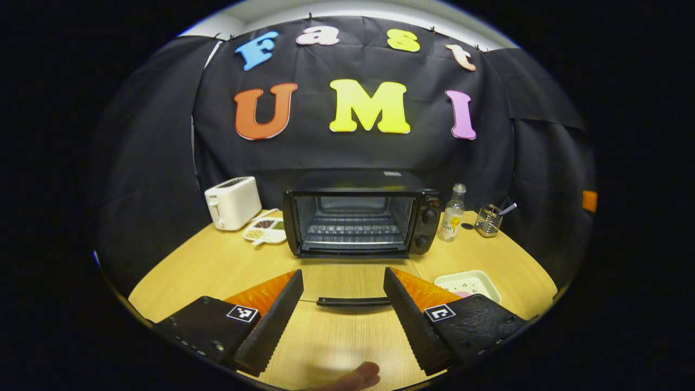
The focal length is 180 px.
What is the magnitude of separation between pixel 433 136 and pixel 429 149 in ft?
0.237

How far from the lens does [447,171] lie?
2.237ft

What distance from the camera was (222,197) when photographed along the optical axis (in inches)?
16.82

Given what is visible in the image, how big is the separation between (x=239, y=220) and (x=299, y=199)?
287 millimetres

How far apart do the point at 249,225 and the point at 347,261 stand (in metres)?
0.368

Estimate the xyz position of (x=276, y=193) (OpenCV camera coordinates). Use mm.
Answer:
(-300, -30, 717)

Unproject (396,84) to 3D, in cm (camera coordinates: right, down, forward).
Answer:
(22.7, -57.0, 57.9)

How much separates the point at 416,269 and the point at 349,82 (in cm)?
79.3

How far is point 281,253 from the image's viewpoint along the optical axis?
40.3 cm

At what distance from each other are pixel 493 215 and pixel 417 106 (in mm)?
583

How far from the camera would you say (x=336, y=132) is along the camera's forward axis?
0.644 m

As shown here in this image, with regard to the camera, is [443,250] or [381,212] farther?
[381,212]

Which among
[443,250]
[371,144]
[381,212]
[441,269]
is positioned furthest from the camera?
[371,144]

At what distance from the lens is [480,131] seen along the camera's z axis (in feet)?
1.986

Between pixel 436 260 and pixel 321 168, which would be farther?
pixel 321 168

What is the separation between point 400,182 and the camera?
0.415m

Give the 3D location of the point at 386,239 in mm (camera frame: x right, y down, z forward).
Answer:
(102, 110, 409)

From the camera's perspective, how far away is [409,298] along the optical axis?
88 mm

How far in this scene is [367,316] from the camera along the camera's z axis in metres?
0.231

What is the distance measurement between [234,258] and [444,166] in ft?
2.847

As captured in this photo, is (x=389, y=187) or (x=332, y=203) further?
(x=332, y=203)

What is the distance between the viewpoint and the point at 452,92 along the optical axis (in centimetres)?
55.6

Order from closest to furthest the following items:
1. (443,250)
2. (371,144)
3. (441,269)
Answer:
(441,269) < (443,250) < (371,144)
